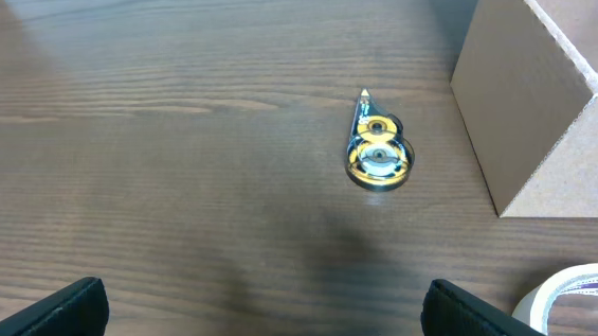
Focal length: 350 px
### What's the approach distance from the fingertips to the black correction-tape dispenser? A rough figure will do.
~16 cm

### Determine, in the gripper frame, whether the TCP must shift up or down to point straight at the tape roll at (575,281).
Down

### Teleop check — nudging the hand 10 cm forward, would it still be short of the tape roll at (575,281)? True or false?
False

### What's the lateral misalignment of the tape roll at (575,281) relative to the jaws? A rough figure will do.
Right 16 cm

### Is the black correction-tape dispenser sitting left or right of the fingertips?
Right

